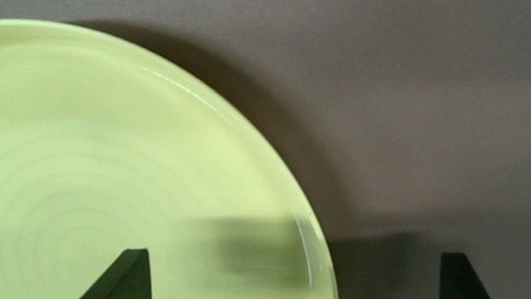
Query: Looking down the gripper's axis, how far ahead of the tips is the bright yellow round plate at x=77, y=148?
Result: 0.6 cm
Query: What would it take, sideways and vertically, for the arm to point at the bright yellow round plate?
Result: left: 7.5 cm, up: 3.8 cm
